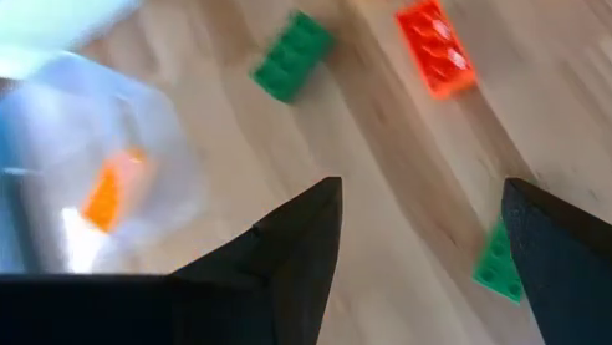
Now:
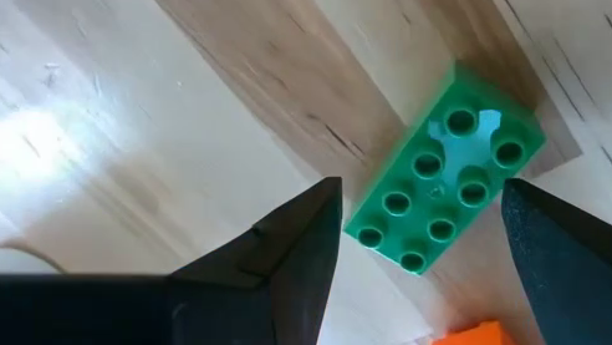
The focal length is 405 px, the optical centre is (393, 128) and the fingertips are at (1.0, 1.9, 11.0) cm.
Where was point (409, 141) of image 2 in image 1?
[492, 238]
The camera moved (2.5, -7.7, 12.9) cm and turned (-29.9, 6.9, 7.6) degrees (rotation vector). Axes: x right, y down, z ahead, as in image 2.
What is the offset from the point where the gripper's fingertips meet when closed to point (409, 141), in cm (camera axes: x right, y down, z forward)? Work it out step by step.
Match in image 1: (492, 238)
Lens distortion: small
Without the rotation = (492, 238) rotated by (29.9, -6.9, -7.6) degrees = (440, 11)
Disparity in y = 11 - 141 = -130 px
Pixels from centre = 11 - 128 = -117 px
Depth = (focal length × move down - pixels from centre × move ahead) / disparity = (405 × (-7.7) - (-117) × 12.9) / (-130) = (-3118.5 - (-1509.3)) / (-130) = -1609.2 / (-130) = 12.4 cm
Right of the camera = (x - centre x) × depth / focal length = (409 - 393) × 12.4 / 405 = 0.5 cm
Down from the camera = (y - centre y) × depth / focal length = (141 - 128) × 12.4 / 405 = 0.4 cm
From the fingertips = (right, down, depth) - fingertips = (0.5, 0.4, 12.4) - (1.0, 1.9, 11.0) = (-0.5, -1.5, 1.4) cm
Between the fingers? no
